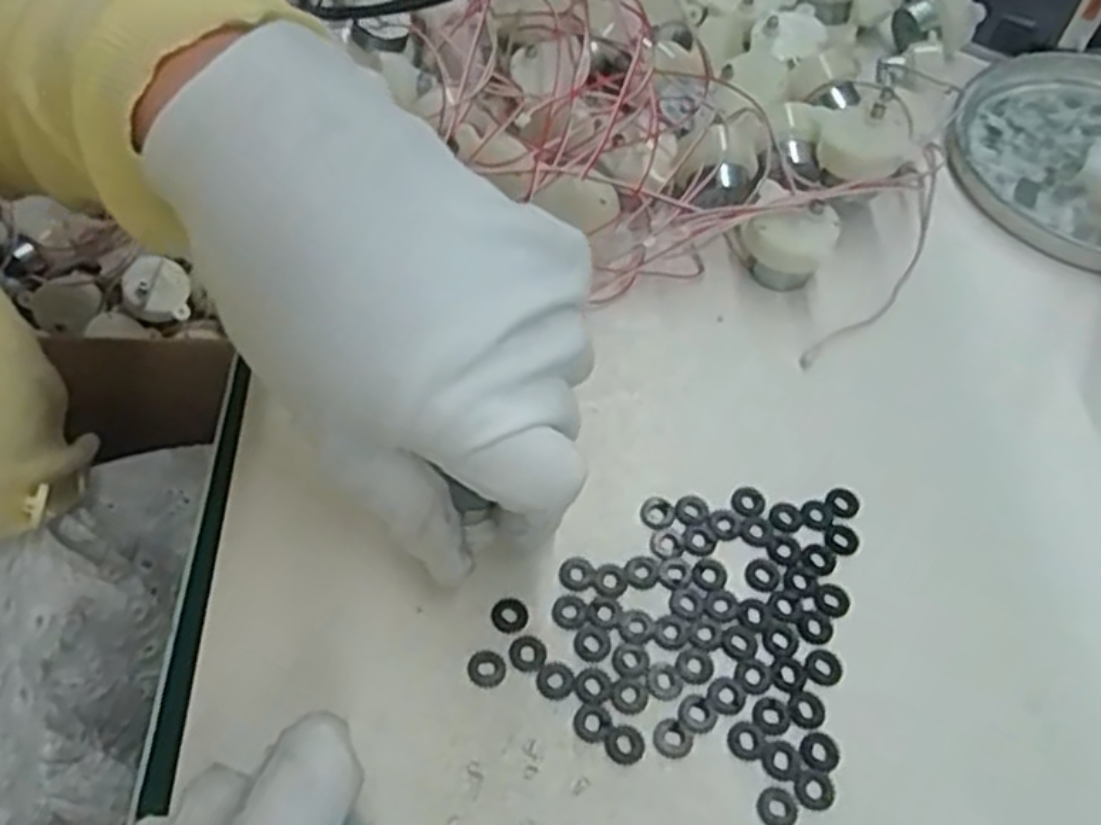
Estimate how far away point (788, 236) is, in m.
0.334
